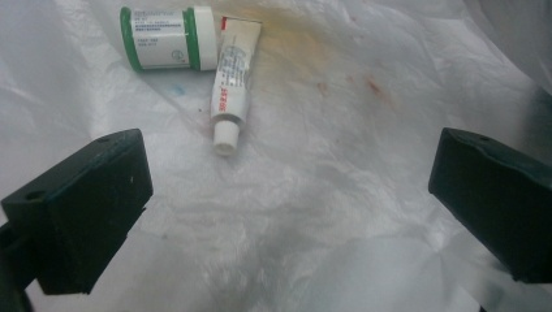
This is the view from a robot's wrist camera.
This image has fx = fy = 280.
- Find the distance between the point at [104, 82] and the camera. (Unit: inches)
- 7.3 in
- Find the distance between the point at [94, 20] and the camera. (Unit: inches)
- 8.3 in
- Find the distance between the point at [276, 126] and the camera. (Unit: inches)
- 7.6 in
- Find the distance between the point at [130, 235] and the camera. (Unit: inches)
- 5.7 in
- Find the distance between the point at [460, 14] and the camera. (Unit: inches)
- 12.4 in
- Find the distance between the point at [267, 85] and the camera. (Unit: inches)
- 8.3 in
